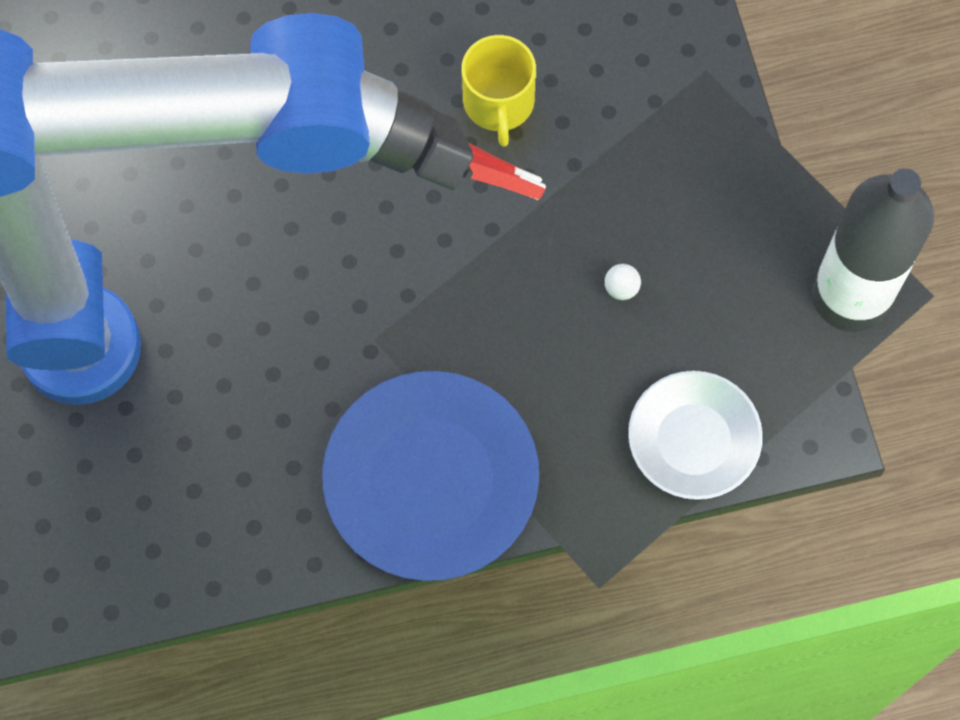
| the spot at (62, 207) z-depth | 2.2 meters |
| distance from the spot at (107, 522) to the mug near (498, 84) | 0.7 meters |
| estimated depth of the ball near (622, 281) | 2.2 meters |
| the spot at (895, 339) depth value | 3.1 meters |
| camera depth of the mug near (498, 84) | 2.3 meters |
| distance between the spot at (177, 85) and the plate near (430, 475) | 0.6 meters |
| measured depth of the plate near (430, 475) | 2.1 meters |
| the spot at (442, 184) z-depth | 1.8 meters |
